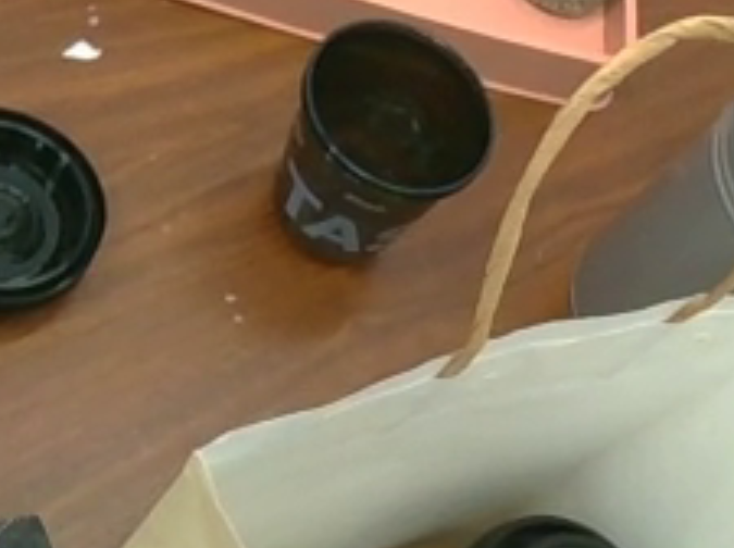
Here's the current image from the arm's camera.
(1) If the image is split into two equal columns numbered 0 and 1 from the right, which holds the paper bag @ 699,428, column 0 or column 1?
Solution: Column 0.
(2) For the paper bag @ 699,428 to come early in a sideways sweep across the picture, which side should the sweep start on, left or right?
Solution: Right.
